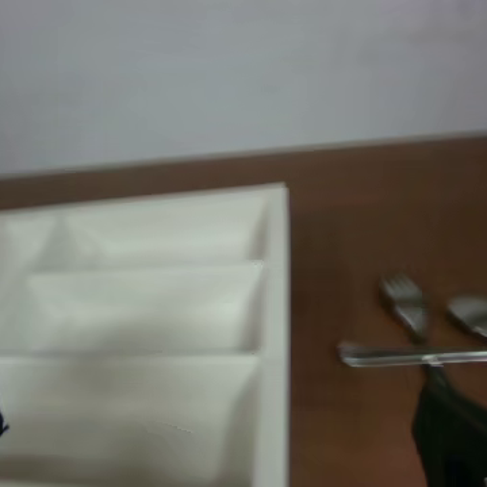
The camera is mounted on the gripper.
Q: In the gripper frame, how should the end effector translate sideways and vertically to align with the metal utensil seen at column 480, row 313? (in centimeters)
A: right 22.2 cm / down 12.6 cm
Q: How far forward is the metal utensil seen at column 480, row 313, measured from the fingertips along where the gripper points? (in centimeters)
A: 22.4 cm
